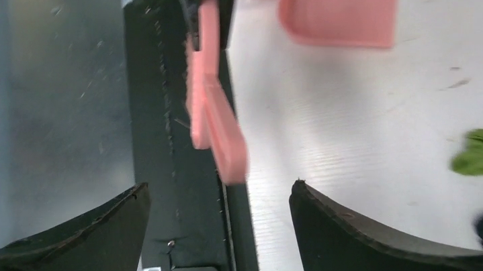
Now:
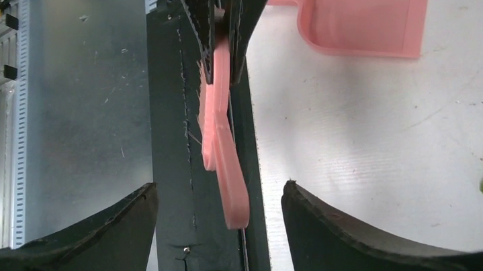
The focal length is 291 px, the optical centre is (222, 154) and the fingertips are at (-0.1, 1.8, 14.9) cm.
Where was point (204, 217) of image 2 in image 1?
[188, 209]
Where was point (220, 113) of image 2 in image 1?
[210, 75]
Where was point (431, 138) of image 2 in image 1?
[405, 122]
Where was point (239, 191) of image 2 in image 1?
[237, 146]
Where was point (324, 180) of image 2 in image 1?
[307, 166]
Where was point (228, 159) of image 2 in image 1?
[224, 118]
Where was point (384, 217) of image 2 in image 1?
[365, 199]
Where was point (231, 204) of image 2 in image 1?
[228, 163]
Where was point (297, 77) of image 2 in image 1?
[277, 68]
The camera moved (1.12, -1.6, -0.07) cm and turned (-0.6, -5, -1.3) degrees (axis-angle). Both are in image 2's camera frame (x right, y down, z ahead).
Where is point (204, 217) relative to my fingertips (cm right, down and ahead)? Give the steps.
In image 1: (188, 209)
Lens distortion: small
Without the rotation = (188, 209) rotated by (0.6, 5, 1.3) degrees = (212, 205)
Disparity in y = 205 - 217 = -12 px
Pixels from centre = 205 - 154 = 51 px
Depth = (focal length * move down - pixels from centre * move ahead) / disparity = (291 * (-1.6) - 51 * (-0.07)) / (-12) = (-465.6 - (-3.57)) / (-12) = -462.03 / (-12) = 38.5 cm
Right of the camera = (x - centre x) * depth / focal length = (204 - 222) * 38.5 / 291 = -2.4 cm
Down from the camera = (y - centre y) * depth / focal length = (217 - 154) * 38.5 / 291 = 8.3 cm
From the fingertips = (right, down, depth) - fingertips = (-2.4, 8.3, 38.5) - (-0.1, 1.8, 14.9) = (-2.3, 6.5, 23.6) cm
If I closed now, would that point be between the fingertips? no
